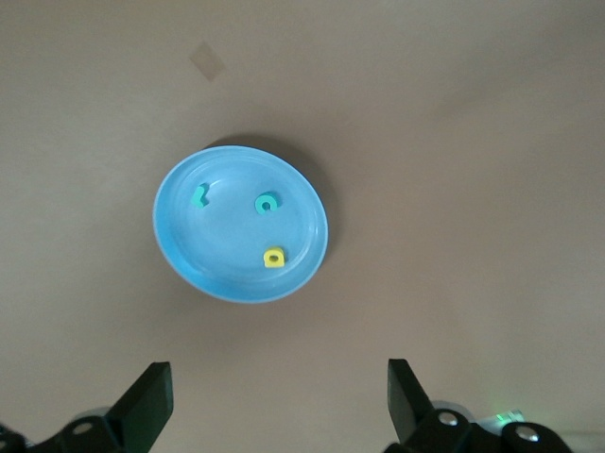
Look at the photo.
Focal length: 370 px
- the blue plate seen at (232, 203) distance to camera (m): 0.420
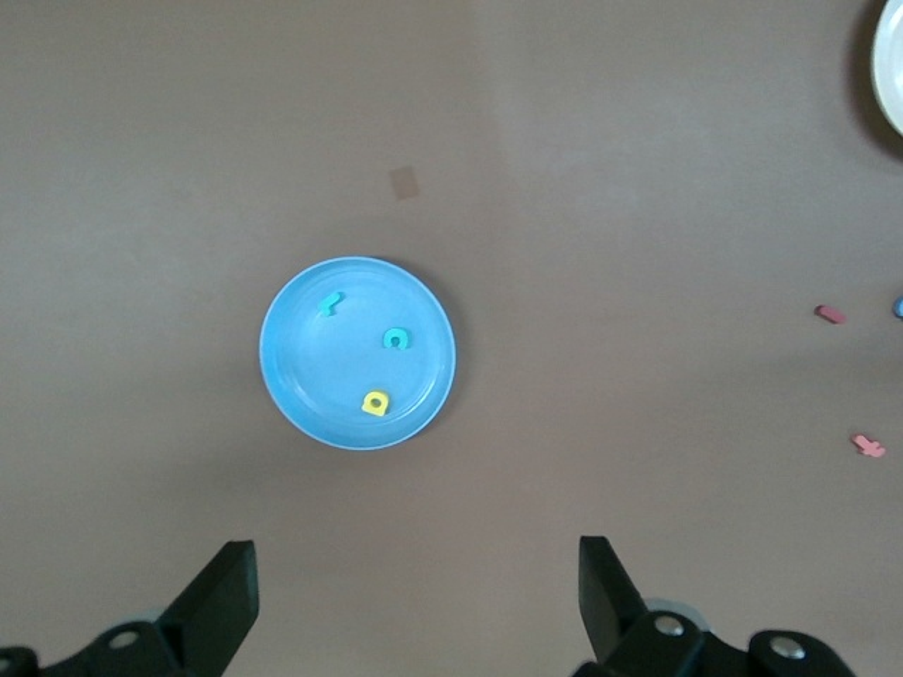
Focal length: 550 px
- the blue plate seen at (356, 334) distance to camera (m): 0.564
